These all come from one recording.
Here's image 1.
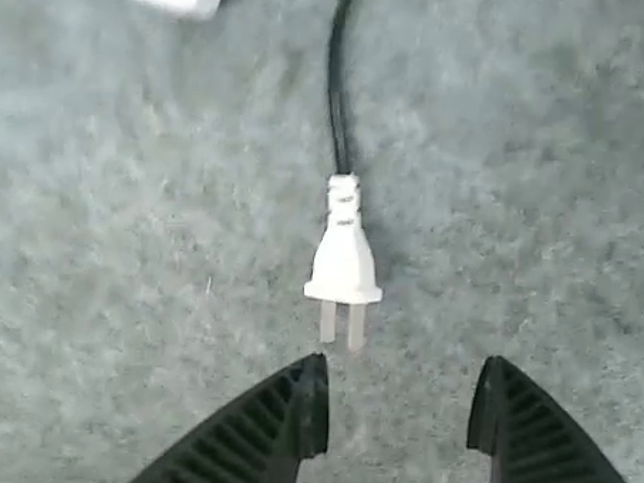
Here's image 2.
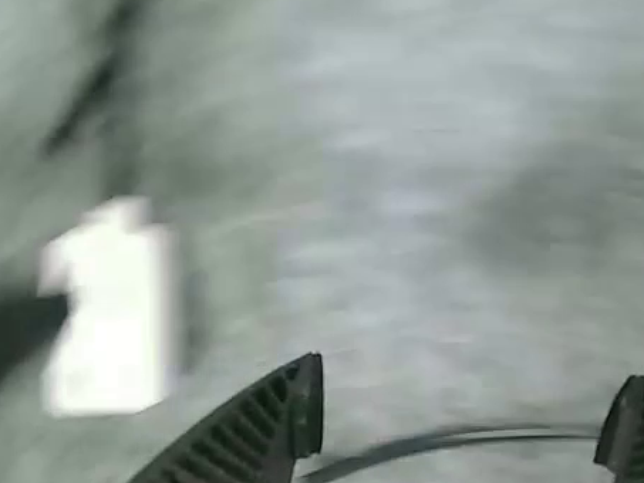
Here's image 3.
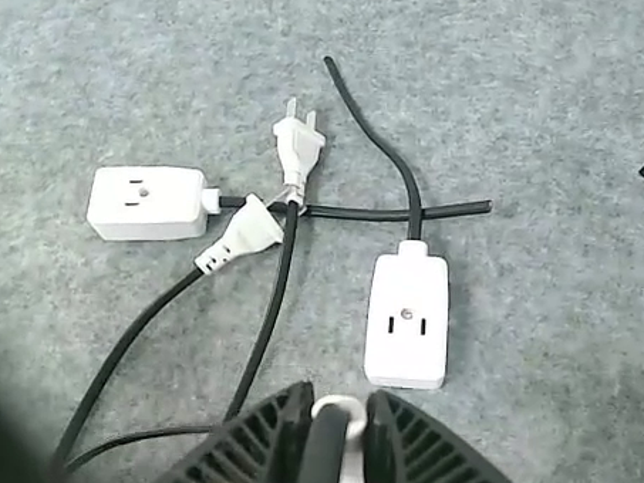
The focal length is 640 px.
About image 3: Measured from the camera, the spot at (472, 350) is twenty-four centimetres away.
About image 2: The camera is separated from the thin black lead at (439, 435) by twenty centimetres.
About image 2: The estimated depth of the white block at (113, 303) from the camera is twenty centimetres.
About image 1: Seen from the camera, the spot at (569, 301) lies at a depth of twenty-one centimetres.
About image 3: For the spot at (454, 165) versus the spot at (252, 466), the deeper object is the spot at (454, 165).
